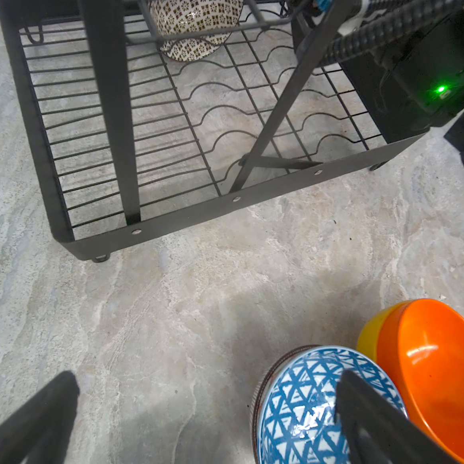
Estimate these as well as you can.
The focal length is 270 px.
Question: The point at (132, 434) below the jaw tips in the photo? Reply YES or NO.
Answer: YES.

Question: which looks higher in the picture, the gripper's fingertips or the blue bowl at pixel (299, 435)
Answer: The gripper's fingertips are higher in the picture.

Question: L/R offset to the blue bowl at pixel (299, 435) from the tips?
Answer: To line the gripper up with the blue bowl at pixel (299, 435), it needs to move 6.3 cm right.

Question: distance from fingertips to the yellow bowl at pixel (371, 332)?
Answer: The straight-line distance between the gripper tips and the yellow bowl at pixel (371, 332) is 21.9 cm.

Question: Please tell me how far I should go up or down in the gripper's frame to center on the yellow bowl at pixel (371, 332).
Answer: In the end effector's frame, the vertical correction needed to align with the yellow bowl at pixel (371, 332) is 10.1 cm down.

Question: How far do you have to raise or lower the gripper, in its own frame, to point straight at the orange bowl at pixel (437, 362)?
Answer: For the arm to point straight at the orange bowl at pixel (437, 362), its up/down shift in the gripper's own frame is 12.8 cm down.

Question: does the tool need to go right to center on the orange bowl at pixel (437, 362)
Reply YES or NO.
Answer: YES

